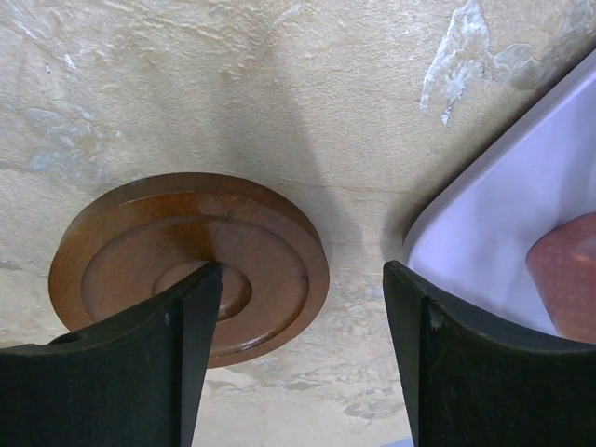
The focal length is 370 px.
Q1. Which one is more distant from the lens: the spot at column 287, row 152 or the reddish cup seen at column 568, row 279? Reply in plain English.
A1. The reddish cup seen at column 568, row 279 is the farther one.

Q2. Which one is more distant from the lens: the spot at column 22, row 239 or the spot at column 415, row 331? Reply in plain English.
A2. The spot at column 22, row 239 is the farther one.

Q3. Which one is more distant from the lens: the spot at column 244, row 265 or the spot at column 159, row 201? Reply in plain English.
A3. The spot at column 244, row 265 is the farther one.

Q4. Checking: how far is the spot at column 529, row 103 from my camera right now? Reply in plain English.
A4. Estimated at 13.2 centimetres.

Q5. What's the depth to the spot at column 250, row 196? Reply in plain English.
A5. I'd say 12.7 centimetres.

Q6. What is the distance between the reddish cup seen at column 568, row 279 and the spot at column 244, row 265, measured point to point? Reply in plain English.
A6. They're about 14.2 centimetres apart.

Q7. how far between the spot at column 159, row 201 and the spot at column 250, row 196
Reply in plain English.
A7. Around 3.0 centimetres.

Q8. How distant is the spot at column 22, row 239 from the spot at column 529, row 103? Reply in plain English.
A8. Close to 18.9 centimetres.

